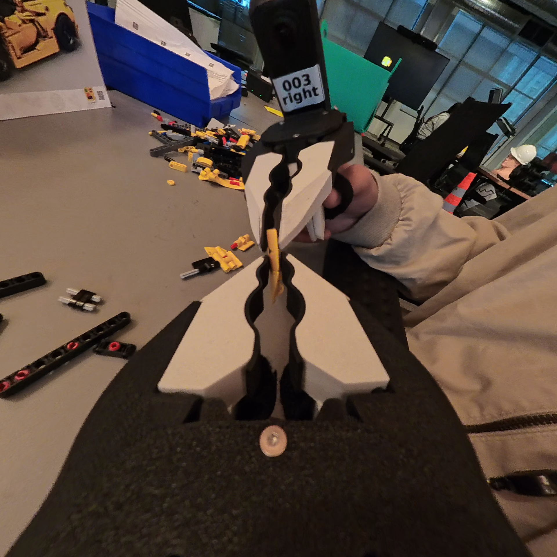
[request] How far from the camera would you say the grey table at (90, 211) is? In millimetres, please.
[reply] 236
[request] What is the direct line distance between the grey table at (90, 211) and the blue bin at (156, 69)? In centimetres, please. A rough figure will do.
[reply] 37
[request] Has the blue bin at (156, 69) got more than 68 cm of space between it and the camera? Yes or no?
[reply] no
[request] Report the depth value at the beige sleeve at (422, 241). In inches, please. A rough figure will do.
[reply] 12
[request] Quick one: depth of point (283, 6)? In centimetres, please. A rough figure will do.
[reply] 15
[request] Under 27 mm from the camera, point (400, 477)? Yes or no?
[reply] no
